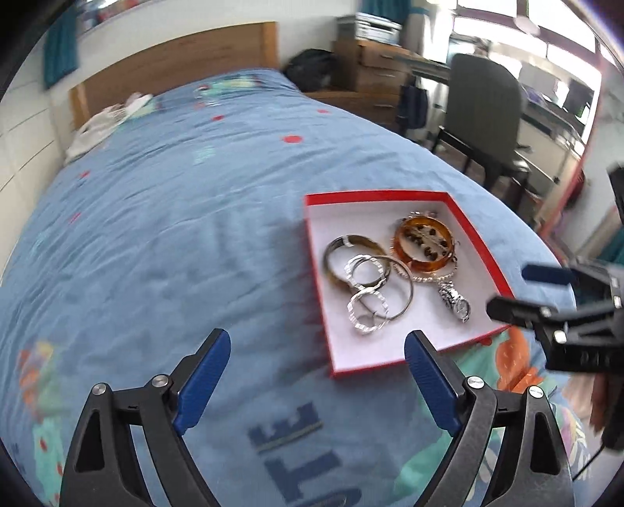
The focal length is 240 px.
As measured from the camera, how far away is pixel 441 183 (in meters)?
0.373

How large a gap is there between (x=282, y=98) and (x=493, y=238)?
0.974m

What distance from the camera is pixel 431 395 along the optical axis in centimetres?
7.5

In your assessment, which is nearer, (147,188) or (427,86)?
(147,188)

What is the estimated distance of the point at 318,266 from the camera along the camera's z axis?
0.258 m

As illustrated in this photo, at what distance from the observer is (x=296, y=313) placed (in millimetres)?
219

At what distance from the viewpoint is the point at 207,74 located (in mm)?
1102

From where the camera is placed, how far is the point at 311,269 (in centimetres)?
25.3

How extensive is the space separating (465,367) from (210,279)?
27.6cm

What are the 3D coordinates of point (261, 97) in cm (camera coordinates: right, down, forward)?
(-24.5, -74.8, 85.8)

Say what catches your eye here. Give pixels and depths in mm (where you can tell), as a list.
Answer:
- silver watch (456, 302): 221 mm
- amber bangle (423, 244)
- dark chair (484, 109): 649 mm
- black bag (308, 70): 1207 mm
- dark brown bangle (351, 261)
- large silver hoop (406, 289)

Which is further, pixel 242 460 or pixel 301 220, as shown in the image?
pixel 301 220

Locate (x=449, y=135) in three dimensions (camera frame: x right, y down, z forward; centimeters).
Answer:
(63.1, -61.7, 89.1)

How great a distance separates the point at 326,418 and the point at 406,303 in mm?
139

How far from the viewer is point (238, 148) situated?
464mm

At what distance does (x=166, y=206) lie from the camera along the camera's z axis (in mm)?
324

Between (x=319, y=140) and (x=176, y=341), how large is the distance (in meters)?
0.469

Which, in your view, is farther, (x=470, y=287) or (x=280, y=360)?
(x=470, y=287)
